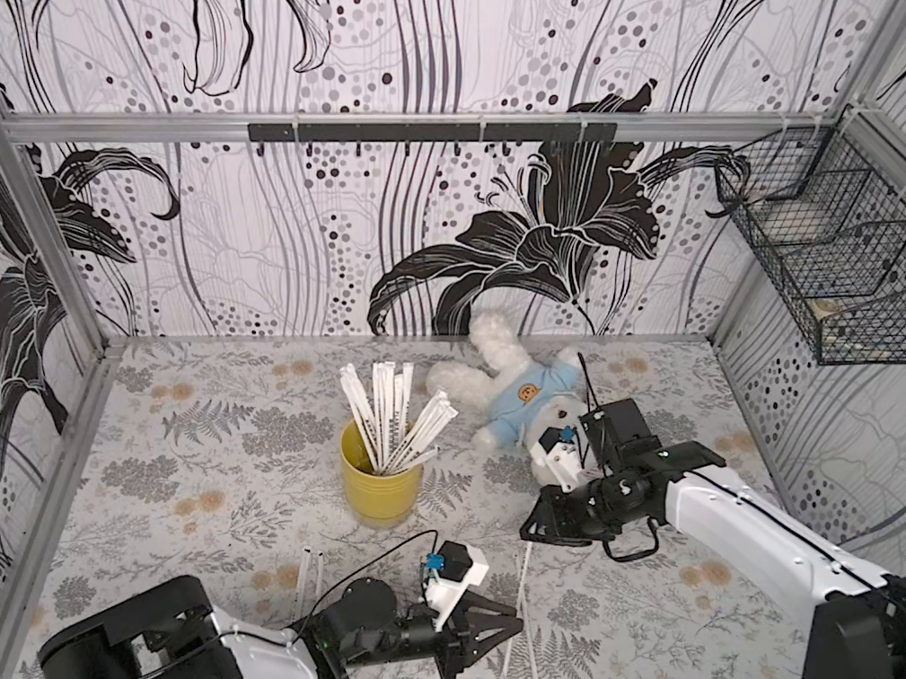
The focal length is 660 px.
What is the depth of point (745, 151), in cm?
95.5
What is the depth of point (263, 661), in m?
0.555
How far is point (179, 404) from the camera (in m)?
1.157
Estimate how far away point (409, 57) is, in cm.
88.7
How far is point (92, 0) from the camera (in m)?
0.824
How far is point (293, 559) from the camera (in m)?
0.962
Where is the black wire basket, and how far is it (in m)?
(864, 247), 0.905 m
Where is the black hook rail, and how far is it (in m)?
(255, 132), 0.920 m
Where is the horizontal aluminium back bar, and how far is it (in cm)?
(417, 127), 94.9 cm
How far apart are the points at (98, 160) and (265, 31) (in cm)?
33.2
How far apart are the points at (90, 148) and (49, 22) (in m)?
0.178
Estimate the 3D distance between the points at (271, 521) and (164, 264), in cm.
49.4
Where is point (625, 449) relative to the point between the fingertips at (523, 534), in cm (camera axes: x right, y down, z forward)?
7.2, -12.4, -16.2
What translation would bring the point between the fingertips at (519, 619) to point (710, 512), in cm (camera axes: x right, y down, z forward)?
12.8, -15.3, -18.0
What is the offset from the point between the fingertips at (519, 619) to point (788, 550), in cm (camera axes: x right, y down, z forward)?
15.6, -13.5, -24.2
